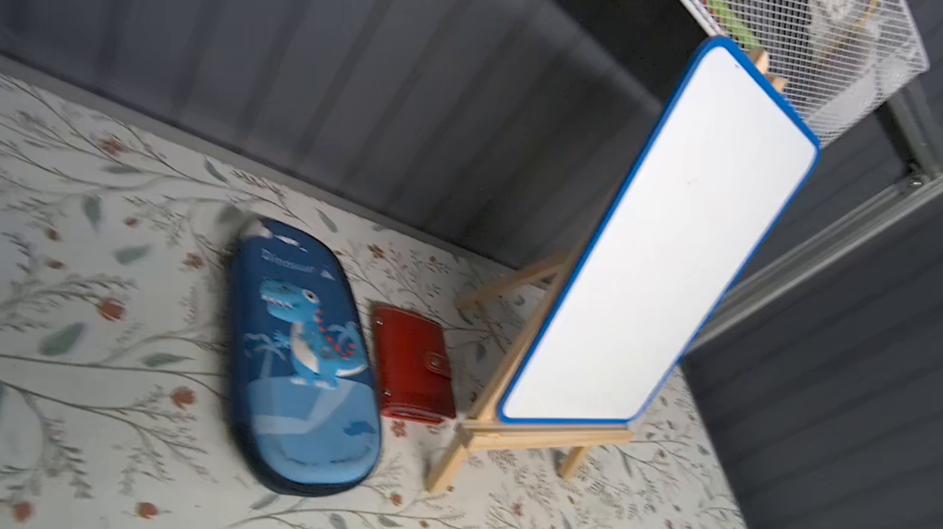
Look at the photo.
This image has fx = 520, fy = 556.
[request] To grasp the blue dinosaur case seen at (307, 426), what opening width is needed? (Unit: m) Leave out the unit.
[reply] 0.101
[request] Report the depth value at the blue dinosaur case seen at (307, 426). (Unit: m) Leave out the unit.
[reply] 0.367
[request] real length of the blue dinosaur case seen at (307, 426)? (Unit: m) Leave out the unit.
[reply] 0.216
